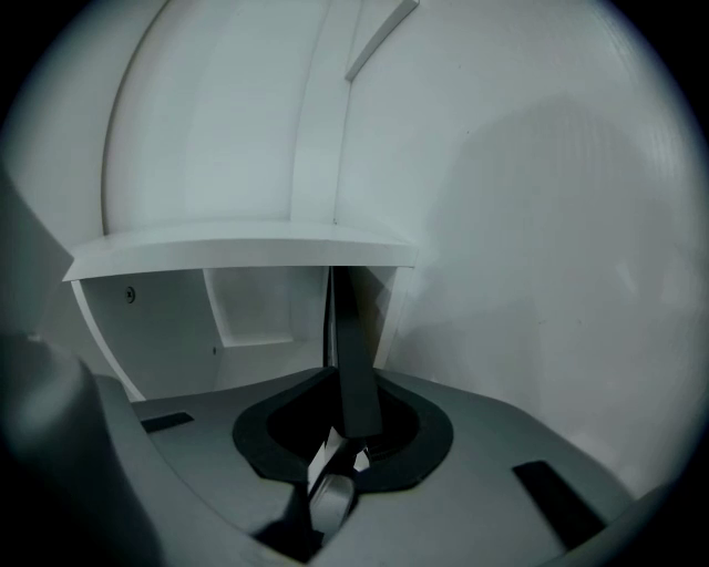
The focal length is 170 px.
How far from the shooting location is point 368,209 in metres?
0.18

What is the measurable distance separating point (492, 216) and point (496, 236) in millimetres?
11

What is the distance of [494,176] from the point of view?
62mm

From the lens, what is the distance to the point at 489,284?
7.4cm

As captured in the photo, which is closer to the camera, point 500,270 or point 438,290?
point 500,270

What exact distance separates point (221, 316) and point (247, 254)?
32.4 cm

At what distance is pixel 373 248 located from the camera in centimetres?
10.4

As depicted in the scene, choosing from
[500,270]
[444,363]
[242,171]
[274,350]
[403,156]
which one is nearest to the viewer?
[500,270]

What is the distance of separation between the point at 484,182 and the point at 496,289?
0.06 meters

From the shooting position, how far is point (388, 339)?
151 millimetres

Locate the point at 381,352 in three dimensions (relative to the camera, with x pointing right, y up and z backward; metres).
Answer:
(0.028, -0.068, -0.157)

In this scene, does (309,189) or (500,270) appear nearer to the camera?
(500,270)

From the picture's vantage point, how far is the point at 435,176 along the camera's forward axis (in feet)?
0.32

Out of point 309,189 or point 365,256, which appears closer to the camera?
point 365,256

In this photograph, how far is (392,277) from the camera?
0.13 metres

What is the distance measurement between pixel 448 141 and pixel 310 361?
392 millimetres

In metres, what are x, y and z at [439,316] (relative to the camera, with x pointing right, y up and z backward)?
(0.058, -0.022, -0.105)

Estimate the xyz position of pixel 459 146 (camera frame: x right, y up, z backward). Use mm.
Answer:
(65, 85, -75)

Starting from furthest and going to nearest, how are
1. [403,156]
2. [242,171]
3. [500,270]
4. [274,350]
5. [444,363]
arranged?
[274,350], [242,171], [403,156], [444,363], [500,270]

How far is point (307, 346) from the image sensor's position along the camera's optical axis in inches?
14.78

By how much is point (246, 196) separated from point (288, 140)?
0.415 ft

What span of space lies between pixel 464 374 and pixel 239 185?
384mm

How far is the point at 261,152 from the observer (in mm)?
227
